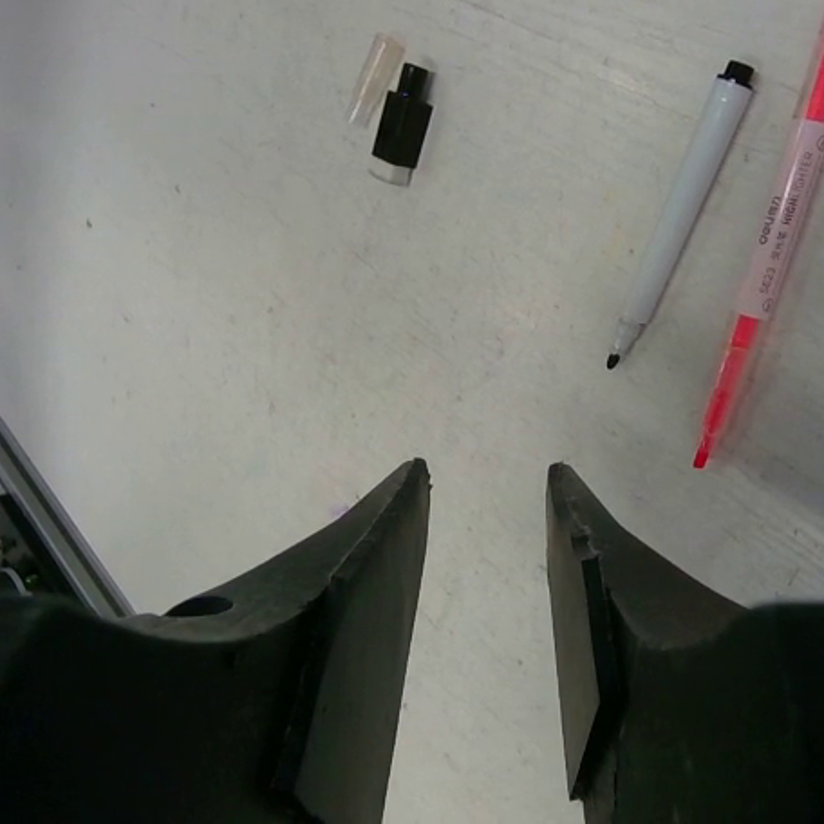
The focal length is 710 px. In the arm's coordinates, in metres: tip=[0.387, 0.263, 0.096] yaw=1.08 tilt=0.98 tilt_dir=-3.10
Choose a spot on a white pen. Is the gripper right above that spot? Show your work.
White pen: at (729, 96)
Going straight down, the gripper lands at: (653, 438)
Gap right in the image: about 0.025 m
Gap up in the image: about 0.091 m
Image right, in the arm's axes = (cos(yaw), sin(yaw)) = (cos(1.08), sin(1.08)) = (0.471, 0.882)
Image up, in the arm's axes = (-sin(yaw), cos(yaw)) = (-0.882, 0.471)
Move = gap right * image right + gap up * image up = 0.025 * (0.471, 0.882) + 0.091 * (-0.882, 0.471) = (-0.068, 0.065) m
New position = tip + move = (0.387, 0.263) + (-0.068, 0.065) = (0.319, 0.328) m
Length of the move = sqrt((-0.068)^2 + 0.065^2) = 0.094 m
Lined up (within 0.02 m)? 0.094 >= 0.02, so no
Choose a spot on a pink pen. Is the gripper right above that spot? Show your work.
Pink pen: at (774, 241)
Going straight down, the gripper lands at: (653, 438)
Gap right in the image: about 0.037 m
Gap up in the image: about 0.054 m
Image right, in the arm's axes = (cos(yaw), sin(yaw)) = (cos(1.08), sin(1.08)) = (0.471, 0.882)
Image up, in the arm's axes = (-sin(yaw), cos(yaw)) = (-0.882, 0.471)
Move = gap right * image right + gap up * image up = 0.037 * (0.471, 0.882) + 0.054 * (-0.882, 0.471) = (-0.030, 0.058) m
New position = tip + move = (0.387, 0.263) + (-0.030, 0.058) = (0.357, 0.321) m
Length of the move = sqrt((-0.030)^2 + 0.058^2) = 0.065 m
Lined up (within 0.02 m)? 0.065 >= 0.02, so no
